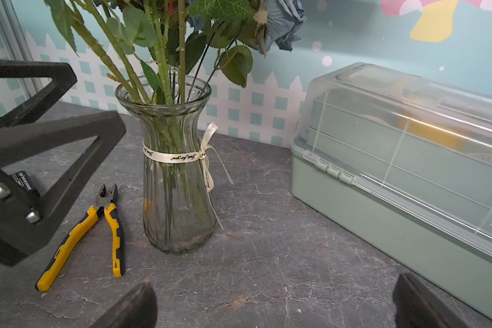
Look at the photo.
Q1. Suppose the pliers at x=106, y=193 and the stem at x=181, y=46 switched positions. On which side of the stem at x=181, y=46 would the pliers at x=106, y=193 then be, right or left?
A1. Right

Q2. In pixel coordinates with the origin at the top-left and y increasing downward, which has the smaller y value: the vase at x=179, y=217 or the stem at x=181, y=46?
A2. The stem

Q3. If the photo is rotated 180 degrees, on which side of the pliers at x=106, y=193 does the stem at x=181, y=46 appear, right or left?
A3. Left

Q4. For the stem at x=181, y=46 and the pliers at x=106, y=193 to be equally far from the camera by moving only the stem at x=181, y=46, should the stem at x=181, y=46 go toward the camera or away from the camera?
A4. Away from the camera

